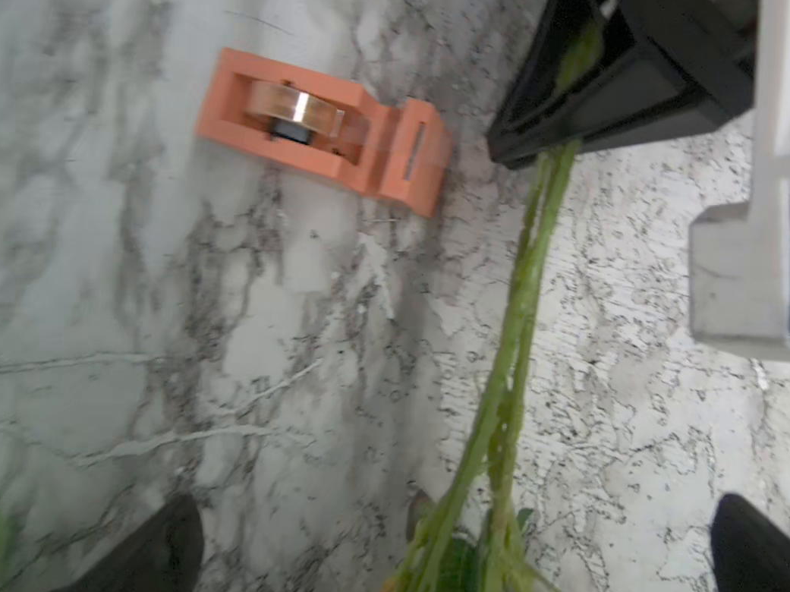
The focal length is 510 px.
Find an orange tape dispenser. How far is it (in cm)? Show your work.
Pixel: (299, 117)
Endpoints: (313, 174), (344, 81)
Apparent size = √((344 - 313)² + (174 - 81)²) = 98 px
Physical size ≈ 4.2 cm
Distance from the camera = focal length × physical size / apparent size = 510 × 4.2 / 98 = 21.9 cm
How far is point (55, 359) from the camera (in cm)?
30.5
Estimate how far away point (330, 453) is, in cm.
27.1
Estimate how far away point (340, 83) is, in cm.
23.4
